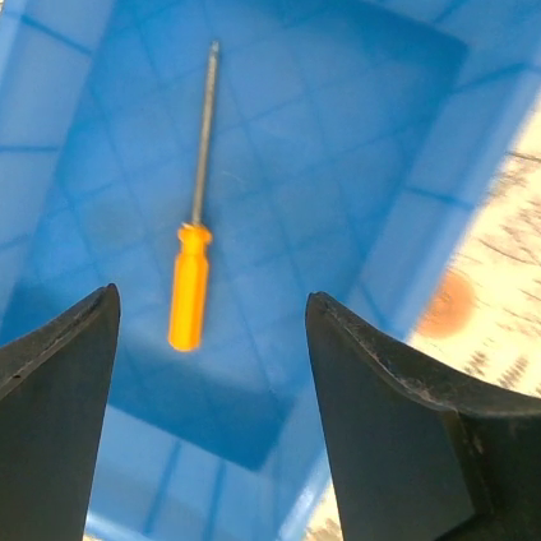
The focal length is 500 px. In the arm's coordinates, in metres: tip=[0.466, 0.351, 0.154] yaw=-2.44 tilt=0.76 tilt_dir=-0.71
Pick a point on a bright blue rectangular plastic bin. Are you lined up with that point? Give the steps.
Bright blue rectangular plastic bin: at (36, 100)
Where the gripper would land if lowered vertically: (249, 244)
Error right in the image ≈ -0.097 m
Error up in the image ≈ 0.071 m
Image right, in the arm's axes = (cos(yaw), sin(yaw)) = (cos(-2.44), sin(-2.44)) = (-0.764, -0.645)
Image up, in the arm's axes = (-sin(yaw), cos(yaw)) = (0.645, -0.764)
Move = error right × image right + error up × image up = -0.097 × (-0.764, -0.645) + 0.071 × (0.645, -0.764) = (0.120, 0.008) m
Goal = tip + move = (0.466, 0.351) + (0.120, 0.008) = (0.586, 0.359) m
Length of the move = √(0.120² + 0.008²) = 0.120 m
Lined up (within 0.02 m)? 0.120 ≥ 0.02, so no
